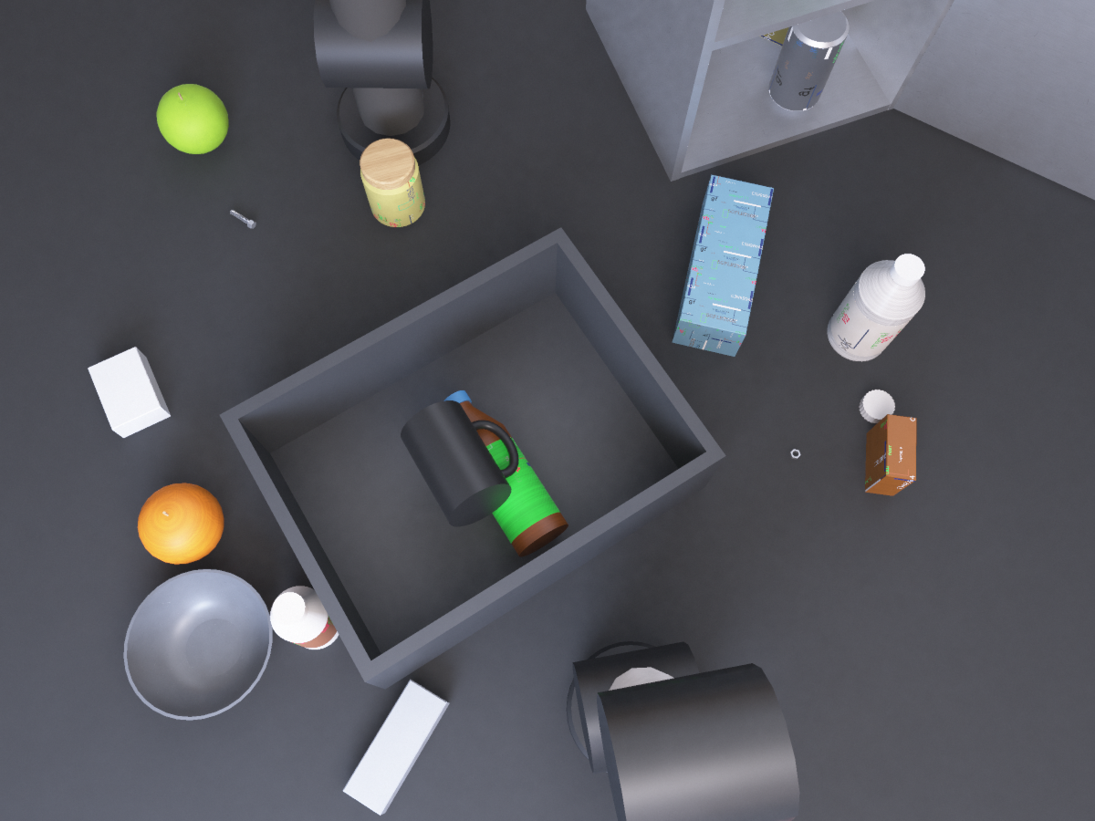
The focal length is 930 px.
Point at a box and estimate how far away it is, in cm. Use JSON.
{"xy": [891, 455], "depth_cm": 96.6}
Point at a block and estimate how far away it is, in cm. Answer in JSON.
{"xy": [396, 747], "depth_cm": 89.9}
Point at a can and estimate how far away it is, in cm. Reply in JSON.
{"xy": [808, 61], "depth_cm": 108.6}
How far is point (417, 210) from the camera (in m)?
1.109
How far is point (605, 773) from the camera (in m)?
0.924
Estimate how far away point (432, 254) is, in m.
1.115
